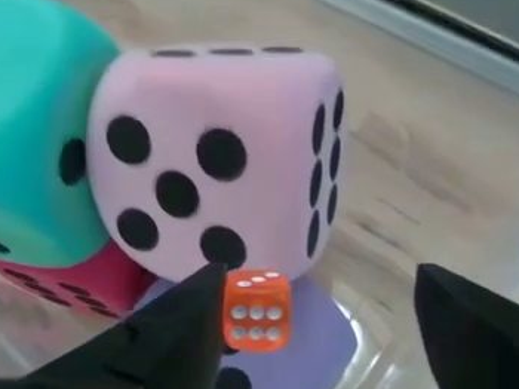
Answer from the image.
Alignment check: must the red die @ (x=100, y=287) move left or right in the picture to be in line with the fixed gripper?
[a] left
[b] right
[b]

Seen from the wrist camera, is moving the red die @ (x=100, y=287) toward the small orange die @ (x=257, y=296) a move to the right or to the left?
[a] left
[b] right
[b]

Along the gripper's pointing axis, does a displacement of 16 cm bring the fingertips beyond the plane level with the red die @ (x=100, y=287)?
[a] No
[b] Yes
[b]

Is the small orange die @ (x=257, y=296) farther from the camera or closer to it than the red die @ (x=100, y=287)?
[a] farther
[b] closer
[b]

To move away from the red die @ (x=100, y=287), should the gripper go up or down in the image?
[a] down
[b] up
[b]

